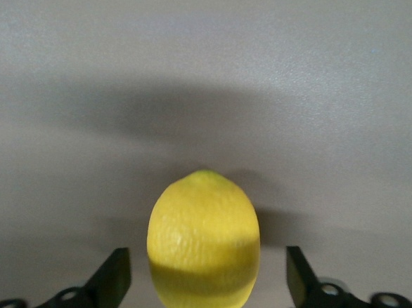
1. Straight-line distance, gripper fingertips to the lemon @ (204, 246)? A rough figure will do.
4 cm
